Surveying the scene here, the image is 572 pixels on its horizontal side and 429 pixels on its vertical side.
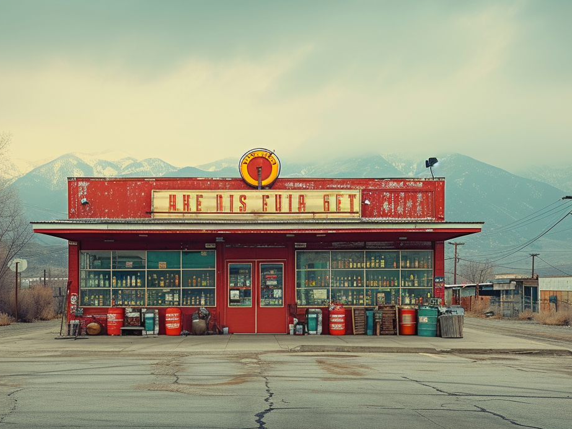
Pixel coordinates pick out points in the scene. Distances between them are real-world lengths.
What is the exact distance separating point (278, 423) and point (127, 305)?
1584 cm

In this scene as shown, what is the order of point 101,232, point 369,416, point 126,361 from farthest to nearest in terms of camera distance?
point 101,232 → point 126,361 → point 369,416

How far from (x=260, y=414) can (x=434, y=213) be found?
16.7 meters

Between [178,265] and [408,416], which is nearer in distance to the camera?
[408,416]

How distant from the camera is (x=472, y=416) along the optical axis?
372 inches

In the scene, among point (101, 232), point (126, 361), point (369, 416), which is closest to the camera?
point (369, 416)

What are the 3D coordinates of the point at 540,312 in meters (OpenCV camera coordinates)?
(18.07, 7.00, 48.34)

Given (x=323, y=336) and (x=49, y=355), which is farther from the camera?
(x=323, y=336)

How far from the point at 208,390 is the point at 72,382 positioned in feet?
8.89

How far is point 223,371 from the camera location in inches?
554

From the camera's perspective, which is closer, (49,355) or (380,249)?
(49,355)

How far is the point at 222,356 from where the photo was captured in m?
17.1

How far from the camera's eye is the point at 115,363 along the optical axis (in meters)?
15.4

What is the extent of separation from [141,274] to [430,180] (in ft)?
36.3

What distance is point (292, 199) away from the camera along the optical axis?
24.1 meters

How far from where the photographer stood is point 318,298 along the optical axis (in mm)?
23917

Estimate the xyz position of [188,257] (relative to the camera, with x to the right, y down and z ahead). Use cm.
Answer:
(-346, 153, 2371)

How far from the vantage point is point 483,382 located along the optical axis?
1299cm

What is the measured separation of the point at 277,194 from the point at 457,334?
7835 mm

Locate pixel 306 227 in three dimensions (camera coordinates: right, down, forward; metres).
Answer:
(0.65, 0.41, 21.60)

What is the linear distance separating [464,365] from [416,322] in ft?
25.2

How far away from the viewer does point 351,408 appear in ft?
32.5

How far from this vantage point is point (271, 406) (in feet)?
32.6
